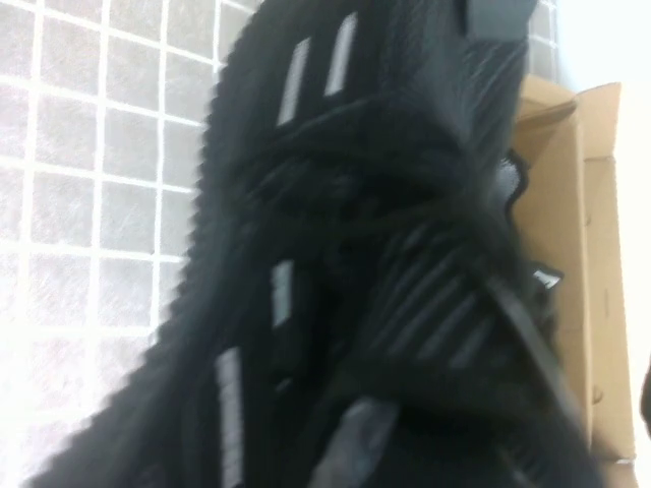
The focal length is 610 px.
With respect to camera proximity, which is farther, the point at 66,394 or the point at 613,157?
the point at 613,157

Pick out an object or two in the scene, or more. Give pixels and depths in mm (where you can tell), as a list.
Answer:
- box [575, 202]: 488 mm
- shoe [337, 254]

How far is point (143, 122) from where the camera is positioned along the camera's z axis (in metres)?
0.406

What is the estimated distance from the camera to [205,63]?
0.438m

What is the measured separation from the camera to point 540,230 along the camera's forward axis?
50.4 centimetres

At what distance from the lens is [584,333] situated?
47.3cm

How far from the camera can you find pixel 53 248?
14.35 inches

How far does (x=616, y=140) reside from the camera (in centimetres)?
66.7

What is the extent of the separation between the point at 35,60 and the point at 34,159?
60 millimetres

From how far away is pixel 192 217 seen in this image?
0.418 metres

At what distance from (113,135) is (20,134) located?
2.14 inches

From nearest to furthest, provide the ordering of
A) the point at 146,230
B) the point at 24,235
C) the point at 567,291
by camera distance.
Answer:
the point at 24,235 → the point at 146,230 → the point at 567,291

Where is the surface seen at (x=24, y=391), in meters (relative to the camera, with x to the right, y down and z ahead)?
(-0.165, 0.080, 0.349)

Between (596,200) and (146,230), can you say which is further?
(596,200)

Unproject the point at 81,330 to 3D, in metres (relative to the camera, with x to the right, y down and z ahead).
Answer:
(-0.141, 0.048, 0.370)

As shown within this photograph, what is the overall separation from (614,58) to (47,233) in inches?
24.45

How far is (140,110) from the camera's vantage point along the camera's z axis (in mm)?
405

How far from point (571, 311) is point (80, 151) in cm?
37.3
